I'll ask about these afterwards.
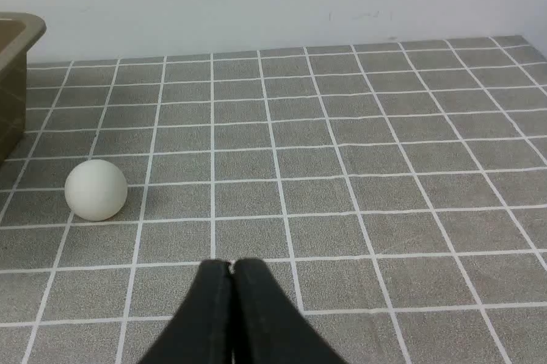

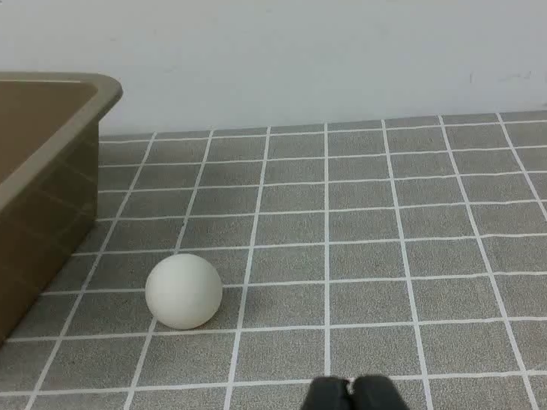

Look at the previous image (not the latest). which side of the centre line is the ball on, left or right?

left

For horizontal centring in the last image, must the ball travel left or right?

right

